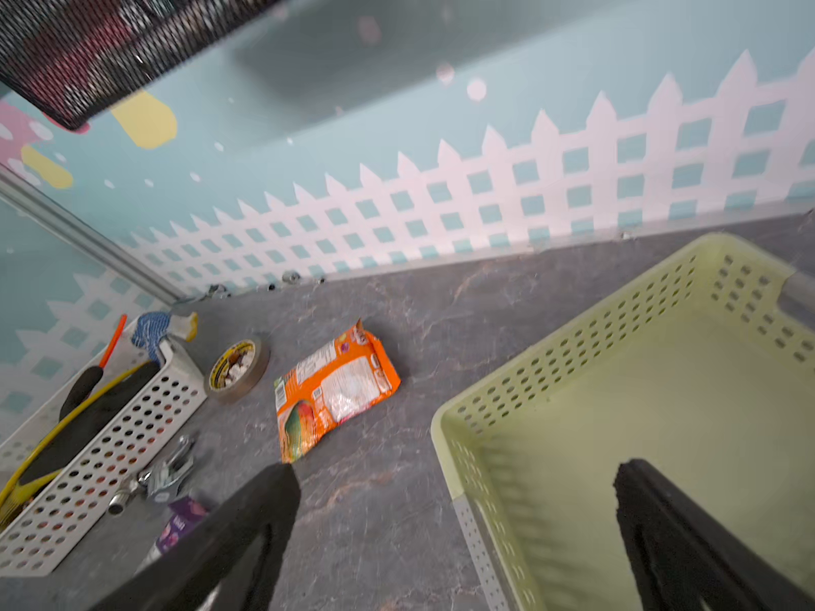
Euclidean distance to the pale yellow-green basket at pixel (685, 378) from fingertips:
31 cm.
the orange bag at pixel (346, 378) forward distance from tips along the tool axis:
27 cm.
TCP lateral offset to the orange bag:
Left: 14 cm.
